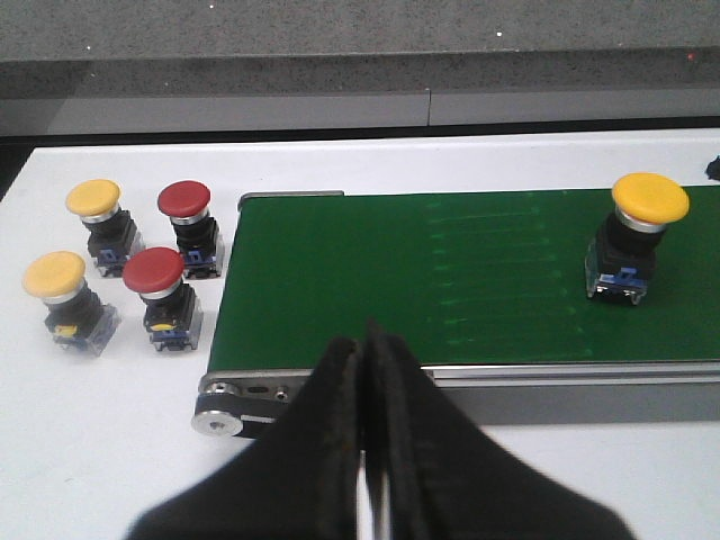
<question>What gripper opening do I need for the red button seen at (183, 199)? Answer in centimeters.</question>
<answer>3.7 centimeters</answer>
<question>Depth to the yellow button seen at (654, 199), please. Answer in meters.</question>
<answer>0.307 meters</answer>
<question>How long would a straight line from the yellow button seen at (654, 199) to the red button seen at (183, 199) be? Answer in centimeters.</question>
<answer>30.9 centimeters</answer>
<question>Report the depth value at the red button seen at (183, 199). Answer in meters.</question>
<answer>0.408 meters</answer>
